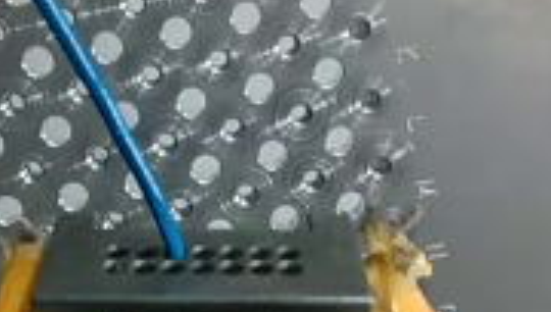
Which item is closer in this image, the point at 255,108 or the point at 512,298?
the point at 255,108

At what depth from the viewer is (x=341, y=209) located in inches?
10.98

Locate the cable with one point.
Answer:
[78,59]

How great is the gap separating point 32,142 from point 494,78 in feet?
0.445

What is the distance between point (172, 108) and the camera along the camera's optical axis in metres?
0.266

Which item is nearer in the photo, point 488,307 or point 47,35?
point 47,35

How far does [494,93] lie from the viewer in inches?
10.84

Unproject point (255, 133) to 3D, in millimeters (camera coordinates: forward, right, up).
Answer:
(270, -6, 7)

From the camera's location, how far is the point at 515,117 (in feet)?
0.911

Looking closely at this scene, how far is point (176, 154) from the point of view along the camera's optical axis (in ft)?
0.882

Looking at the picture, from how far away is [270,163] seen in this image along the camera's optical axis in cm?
27.3

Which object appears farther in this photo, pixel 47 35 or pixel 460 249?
pixel 460 249

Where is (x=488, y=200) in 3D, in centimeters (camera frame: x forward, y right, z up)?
(28.2, 6.4, -1.4)

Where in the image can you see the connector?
[197, 310]

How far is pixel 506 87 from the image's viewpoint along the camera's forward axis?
0.903 ft

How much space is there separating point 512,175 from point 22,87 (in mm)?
147

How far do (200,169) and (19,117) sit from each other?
55 mm

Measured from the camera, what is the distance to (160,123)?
267 millimetres
